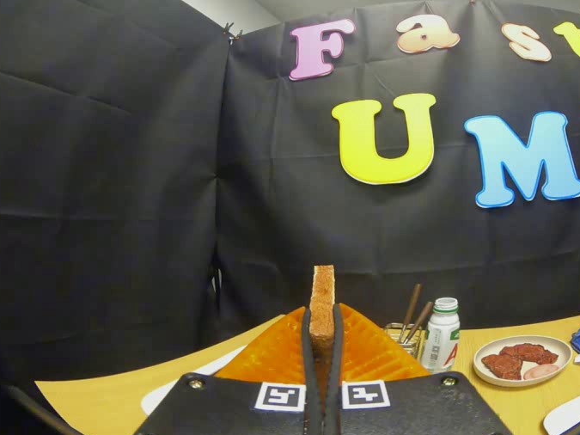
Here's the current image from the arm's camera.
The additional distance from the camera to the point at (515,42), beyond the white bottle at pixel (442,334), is one hundred ninety-five millimetres.
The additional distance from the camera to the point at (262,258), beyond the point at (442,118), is two hundred sixty-two millimetres.
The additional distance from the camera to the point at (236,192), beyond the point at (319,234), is one hundred eighty-three millimetres.
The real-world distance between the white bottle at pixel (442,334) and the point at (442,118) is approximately six hundred ninety-nine millimetres.
